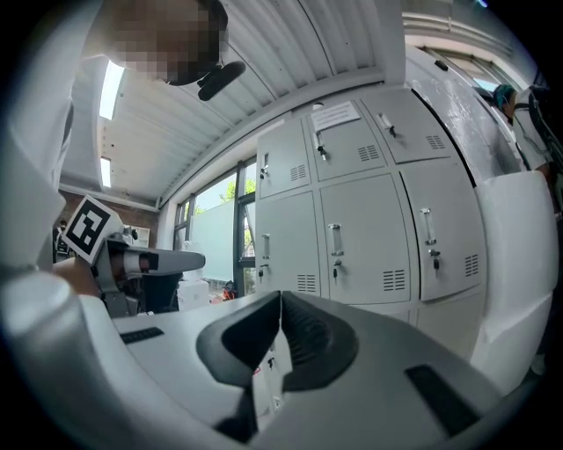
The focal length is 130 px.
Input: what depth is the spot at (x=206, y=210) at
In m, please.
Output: 2.374 meters
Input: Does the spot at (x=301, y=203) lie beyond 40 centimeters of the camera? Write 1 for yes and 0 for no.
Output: 1
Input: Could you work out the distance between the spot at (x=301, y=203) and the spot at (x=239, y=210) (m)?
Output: 1.398 meters
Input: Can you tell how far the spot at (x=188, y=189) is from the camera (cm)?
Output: 257.7 centimeters
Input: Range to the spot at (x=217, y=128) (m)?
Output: 1.584 meters
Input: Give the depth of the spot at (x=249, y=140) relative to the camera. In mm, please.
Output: 1567 millimeters
